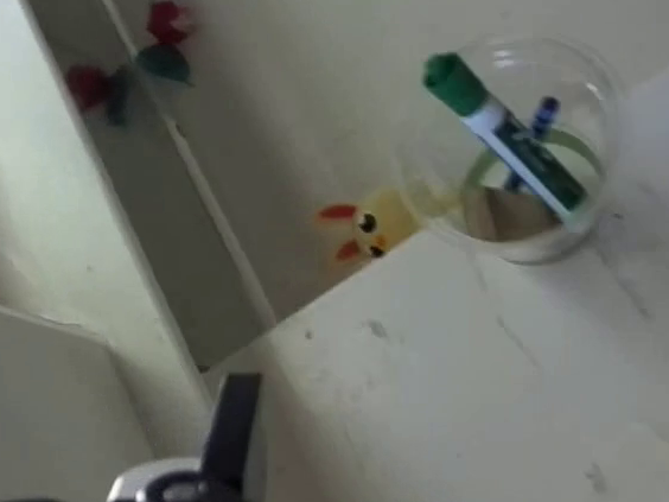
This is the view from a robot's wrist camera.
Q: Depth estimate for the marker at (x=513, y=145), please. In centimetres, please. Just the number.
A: 38
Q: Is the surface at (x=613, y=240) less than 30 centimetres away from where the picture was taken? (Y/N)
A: N
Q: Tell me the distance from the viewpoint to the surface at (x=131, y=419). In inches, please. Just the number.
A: 16
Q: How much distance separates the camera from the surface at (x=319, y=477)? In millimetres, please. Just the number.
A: 449
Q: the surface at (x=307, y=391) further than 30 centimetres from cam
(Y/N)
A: Y
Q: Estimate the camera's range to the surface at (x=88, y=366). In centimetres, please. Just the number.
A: 40
